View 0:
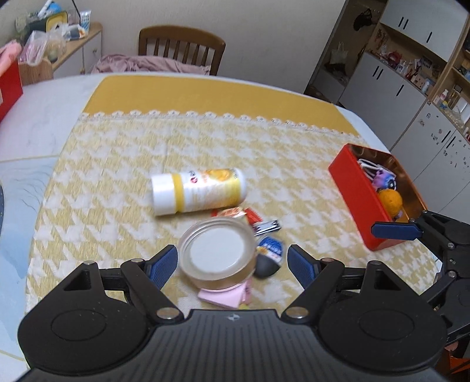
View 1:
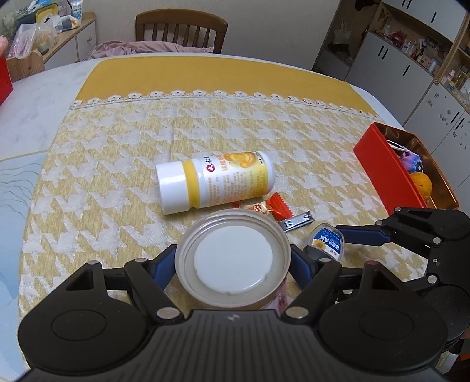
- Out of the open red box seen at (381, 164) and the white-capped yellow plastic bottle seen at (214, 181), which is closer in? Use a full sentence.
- Comparing how far the open red box seen at (381, 164) and the white-capped yellow plastic bottle seen at (214, 181) are from the camera, the nearer is the white-capped yellow plastic bottle.
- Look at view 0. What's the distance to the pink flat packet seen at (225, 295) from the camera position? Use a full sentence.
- The depth of the pink flat packet seen at (225, 295) is 185 millimetres.
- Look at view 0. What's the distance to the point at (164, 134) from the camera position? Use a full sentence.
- Along the camera's viewing axis, the point at (164, 134) is 327 millimetres out.
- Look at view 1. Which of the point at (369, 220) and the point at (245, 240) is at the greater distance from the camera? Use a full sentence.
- Comparing the point at (245, 240) and the point at (369, 220), the more distant object is the point at (369, 220).
